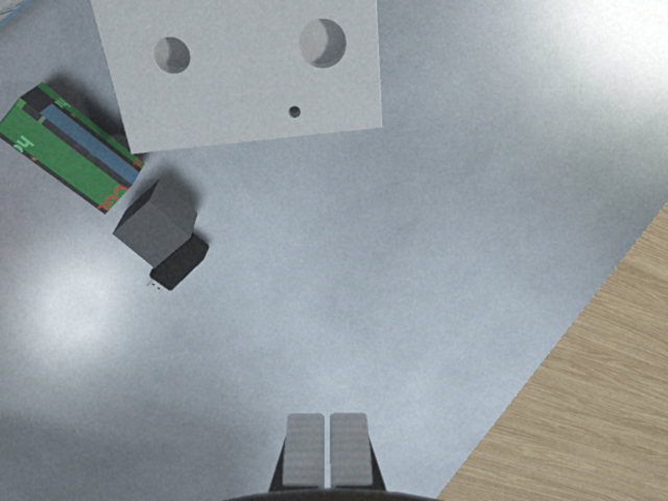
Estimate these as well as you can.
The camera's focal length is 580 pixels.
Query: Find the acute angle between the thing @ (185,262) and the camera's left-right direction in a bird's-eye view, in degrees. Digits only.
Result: 44
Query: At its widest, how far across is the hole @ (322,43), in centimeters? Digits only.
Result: 1.9
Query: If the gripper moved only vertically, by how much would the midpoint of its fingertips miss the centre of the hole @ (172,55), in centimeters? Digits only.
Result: 6.8
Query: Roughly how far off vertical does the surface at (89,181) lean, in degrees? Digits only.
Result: 90
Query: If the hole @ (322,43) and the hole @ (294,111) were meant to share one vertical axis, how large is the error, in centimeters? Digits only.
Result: 3.0
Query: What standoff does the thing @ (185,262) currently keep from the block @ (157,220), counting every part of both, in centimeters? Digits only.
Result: 0.4
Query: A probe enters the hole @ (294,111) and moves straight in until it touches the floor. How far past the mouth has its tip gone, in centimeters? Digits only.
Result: 0.8
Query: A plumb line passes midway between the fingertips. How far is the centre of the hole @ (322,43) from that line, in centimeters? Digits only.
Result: 4.8
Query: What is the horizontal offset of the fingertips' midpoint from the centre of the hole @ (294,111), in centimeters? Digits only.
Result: 2.1
